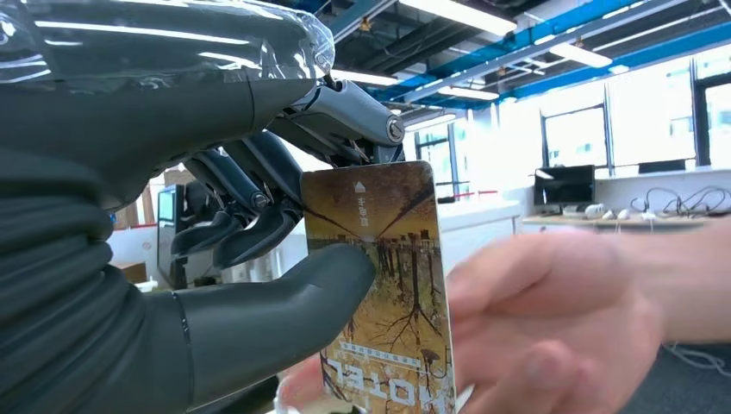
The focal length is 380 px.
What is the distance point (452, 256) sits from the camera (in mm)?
383

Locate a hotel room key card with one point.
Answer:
(380,276)
